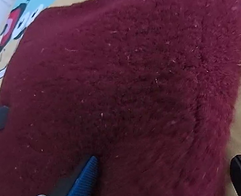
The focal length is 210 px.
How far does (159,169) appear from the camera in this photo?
94 millimetres

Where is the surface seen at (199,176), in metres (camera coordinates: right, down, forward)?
(0.035, 0.037, 0.086)

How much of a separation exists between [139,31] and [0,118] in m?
0.160

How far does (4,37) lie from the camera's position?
595 mm

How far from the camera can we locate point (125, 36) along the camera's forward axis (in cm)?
13.8

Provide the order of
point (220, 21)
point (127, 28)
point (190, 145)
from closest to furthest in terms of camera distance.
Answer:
point (190, 145) < point (220, 21) < point (127, 28)

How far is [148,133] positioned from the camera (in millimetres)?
106

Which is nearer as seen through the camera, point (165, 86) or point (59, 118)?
point (165, 86)

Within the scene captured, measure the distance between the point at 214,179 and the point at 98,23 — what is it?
0.452ft

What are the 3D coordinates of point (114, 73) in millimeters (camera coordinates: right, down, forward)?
(-4, -15, 131)

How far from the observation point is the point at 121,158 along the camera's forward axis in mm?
112

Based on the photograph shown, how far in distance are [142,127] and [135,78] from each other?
0.099 ft

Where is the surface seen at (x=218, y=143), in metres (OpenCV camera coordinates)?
(0.046, 0.022, 0.090)

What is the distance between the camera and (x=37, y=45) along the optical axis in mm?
197

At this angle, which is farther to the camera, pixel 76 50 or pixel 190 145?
pixel 76 50

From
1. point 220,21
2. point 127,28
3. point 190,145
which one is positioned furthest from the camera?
point 127,28

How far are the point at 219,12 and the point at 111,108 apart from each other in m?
0.093

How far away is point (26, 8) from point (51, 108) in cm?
56.3

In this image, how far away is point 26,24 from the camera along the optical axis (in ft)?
1.540

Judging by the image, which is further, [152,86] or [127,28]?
[127,28]

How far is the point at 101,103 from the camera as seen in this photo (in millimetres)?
130

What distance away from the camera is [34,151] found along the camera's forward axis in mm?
151

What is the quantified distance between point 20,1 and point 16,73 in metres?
0.640
